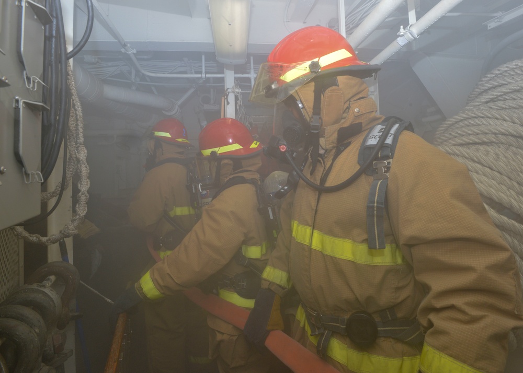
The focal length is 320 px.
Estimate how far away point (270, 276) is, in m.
1.118
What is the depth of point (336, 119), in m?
0.949
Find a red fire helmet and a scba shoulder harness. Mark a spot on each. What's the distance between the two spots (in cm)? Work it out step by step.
Red fire helmet: at (306, 62), depth ≈ 101.1 cm
Scba shoulder harness: at (379, 176), depth ≈ 77.9 cm
Difference across the image ≈ 39.5 cm
Depth difference = 101.1 - 77.9 = 23.2 cm
Straight-line distance = √(difference across the image² + depth difference²) = √(39.5² + 23.2²) = 45.8 cm
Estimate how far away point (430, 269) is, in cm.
71.4
